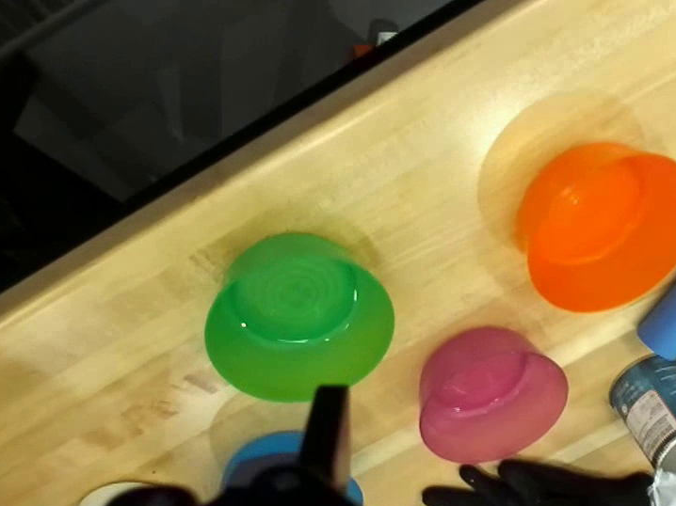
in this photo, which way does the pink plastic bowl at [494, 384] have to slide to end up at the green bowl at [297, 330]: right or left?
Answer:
left
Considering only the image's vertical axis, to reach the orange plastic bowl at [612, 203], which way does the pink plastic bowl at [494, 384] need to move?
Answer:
up
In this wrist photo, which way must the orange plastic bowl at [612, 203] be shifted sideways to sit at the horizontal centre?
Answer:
left
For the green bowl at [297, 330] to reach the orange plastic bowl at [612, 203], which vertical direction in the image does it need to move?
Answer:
up
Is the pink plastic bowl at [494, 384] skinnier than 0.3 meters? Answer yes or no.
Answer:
yes
